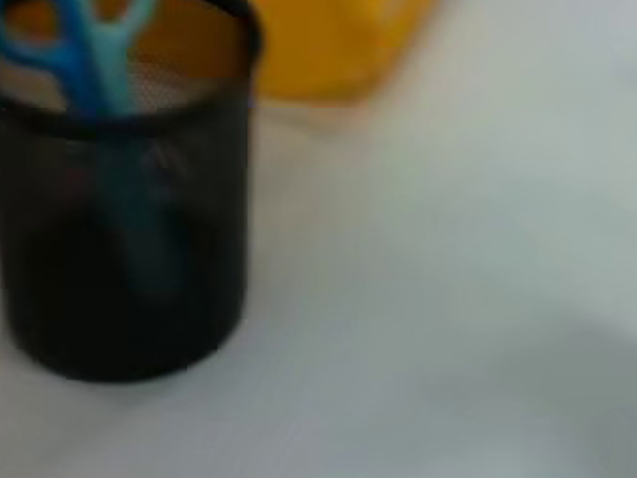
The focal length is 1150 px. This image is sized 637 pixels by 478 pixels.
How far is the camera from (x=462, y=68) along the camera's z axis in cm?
49.2

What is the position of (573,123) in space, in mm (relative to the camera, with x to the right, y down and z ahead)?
(104, -47, 467)

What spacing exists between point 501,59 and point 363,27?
10.6 cm

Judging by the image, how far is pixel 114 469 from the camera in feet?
1.09

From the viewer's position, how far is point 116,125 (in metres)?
0.29

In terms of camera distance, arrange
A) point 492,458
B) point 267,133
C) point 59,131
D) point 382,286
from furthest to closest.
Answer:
point 267,133 > point 382,286 > point 492,458 > point 59,131

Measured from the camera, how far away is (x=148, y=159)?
11.92 inches

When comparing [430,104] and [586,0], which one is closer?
[430,104]

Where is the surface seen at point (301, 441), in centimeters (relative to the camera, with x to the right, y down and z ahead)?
(-0.5, 6.0, 34.2)

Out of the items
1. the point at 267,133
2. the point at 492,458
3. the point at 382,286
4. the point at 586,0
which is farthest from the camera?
the point at 586,0

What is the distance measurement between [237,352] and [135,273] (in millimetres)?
52

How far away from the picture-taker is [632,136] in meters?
0.46

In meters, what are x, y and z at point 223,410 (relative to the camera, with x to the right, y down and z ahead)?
(-0.028, 0.052, 0.349)

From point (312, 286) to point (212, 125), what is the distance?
0.322 feet

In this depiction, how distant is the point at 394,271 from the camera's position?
0.40 m

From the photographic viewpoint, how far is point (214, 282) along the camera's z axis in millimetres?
349

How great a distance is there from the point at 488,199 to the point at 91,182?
0.17m

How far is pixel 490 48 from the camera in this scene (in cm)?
50.6

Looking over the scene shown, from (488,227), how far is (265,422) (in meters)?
0.12

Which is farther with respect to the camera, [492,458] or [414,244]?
[414,244]

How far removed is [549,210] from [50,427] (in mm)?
196

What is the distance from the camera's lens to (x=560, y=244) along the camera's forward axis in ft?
1.35

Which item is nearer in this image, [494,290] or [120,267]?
[120,267]
